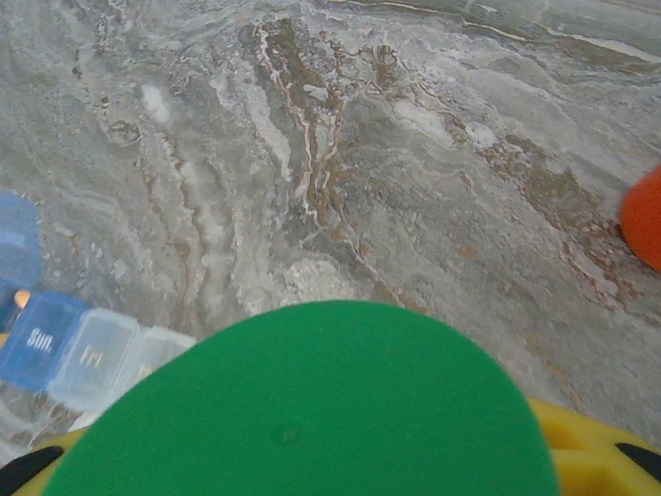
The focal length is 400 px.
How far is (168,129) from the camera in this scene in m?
0.232

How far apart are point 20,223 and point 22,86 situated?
12.0 cm

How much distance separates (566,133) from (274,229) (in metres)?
0.157

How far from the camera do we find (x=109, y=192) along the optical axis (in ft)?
0.729

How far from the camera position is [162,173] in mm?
223

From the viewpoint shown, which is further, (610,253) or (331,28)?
(331,28)

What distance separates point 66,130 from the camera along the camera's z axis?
24.1 cm

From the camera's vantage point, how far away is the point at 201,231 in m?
0.208

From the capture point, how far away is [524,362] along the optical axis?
171 millimetres

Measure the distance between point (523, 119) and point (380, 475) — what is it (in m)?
0.210

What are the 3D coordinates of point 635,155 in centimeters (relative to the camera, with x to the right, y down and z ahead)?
(14.9, -4.6, 19.6)

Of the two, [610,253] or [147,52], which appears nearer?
[610,253]

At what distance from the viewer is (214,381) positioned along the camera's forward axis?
2.20 inches

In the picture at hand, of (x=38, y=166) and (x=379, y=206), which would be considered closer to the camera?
(x=379, y=206)

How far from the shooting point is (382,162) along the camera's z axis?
0.689 feet

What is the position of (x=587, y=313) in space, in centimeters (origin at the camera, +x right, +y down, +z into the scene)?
(11.1, 2.8, 17.4)

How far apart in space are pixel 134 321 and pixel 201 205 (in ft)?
0.228

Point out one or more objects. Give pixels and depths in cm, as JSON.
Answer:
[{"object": "green cap", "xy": [310, 405], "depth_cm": 5.2}]
